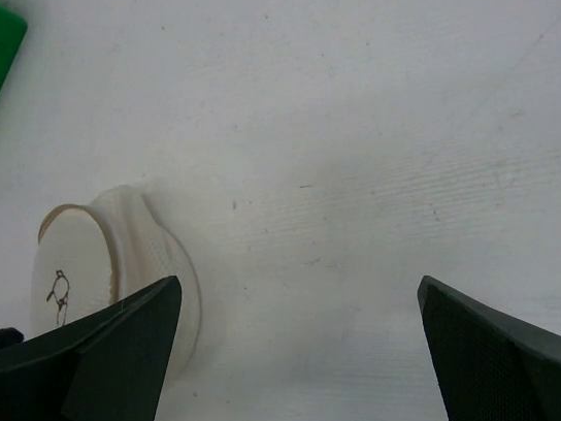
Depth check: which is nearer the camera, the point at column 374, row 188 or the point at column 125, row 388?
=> point at column 125, row 388
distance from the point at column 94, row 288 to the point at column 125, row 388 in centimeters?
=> 22.4
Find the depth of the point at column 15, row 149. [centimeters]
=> 45.6
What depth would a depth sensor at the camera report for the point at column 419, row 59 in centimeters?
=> 28.2
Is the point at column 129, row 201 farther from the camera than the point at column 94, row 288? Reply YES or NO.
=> YES
